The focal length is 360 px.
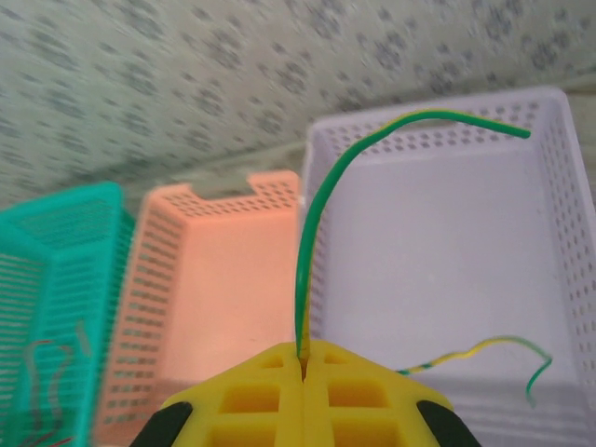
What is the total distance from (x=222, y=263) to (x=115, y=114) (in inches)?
9.70

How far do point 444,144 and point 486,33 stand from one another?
0.123m

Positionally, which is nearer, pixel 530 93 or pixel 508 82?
pixel 530 93

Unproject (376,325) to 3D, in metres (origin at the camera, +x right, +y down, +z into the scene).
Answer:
(0.083, 0.109, 0.390)

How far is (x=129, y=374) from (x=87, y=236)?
0.809ft

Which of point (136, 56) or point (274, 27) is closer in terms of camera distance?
point (274, 27)

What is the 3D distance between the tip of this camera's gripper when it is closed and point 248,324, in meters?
0.361

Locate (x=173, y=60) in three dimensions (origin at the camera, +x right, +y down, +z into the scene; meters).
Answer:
(-0.142, -0.185, 0.409)

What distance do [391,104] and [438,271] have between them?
0.766ft

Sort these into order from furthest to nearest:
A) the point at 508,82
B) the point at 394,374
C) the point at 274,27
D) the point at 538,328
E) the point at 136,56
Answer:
the point at 508,82 → the point at 136,56 → the point at 274,27 → the point at 538,328 → the point at 394,374

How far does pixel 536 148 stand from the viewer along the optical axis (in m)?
0.399

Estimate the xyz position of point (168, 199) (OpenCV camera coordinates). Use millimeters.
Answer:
(-169, -31, 468)

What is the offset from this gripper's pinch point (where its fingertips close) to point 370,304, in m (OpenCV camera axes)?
(0.077, 0.053, 0.307)

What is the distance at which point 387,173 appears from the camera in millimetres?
452

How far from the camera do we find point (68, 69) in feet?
1.362

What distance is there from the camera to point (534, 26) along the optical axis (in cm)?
38.6

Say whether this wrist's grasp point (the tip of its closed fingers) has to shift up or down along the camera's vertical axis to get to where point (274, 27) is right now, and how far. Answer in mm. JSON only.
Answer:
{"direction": "up", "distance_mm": 240}

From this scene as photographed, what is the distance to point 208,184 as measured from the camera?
0.442m

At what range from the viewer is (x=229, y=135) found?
1.749ft

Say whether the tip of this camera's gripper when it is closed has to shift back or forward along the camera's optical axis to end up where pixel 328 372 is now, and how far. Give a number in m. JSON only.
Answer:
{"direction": "back", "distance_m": 0.019}

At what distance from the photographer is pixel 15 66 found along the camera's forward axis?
409mm

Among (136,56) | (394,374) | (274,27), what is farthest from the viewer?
(136,56)

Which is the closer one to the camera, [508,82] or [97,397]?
[97,397]

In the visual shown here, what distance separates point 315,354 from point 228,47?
15.45 inches

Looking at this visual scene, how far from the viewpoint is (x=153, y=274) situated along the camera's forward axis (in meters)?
0.458

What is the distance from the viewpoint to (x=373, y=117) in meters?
0.399

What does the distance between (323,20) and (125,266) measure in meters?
0.367
